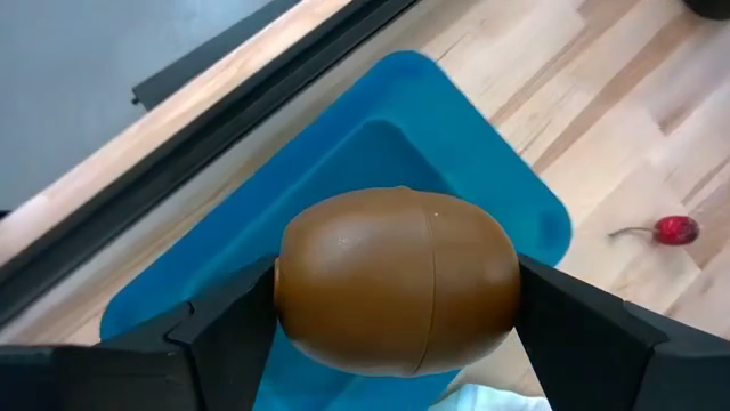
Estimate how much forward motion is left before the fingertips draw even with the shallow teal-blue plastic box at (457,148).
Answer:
10.7 cm
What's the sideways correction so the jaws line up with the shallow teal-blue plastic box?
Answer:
Right: 4.0 cm
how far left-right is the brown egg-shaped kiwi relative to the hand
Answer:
Left: 0.3 cm
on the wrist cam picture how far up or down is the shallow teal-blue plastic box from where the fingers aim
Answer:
Up: 1.7 cm
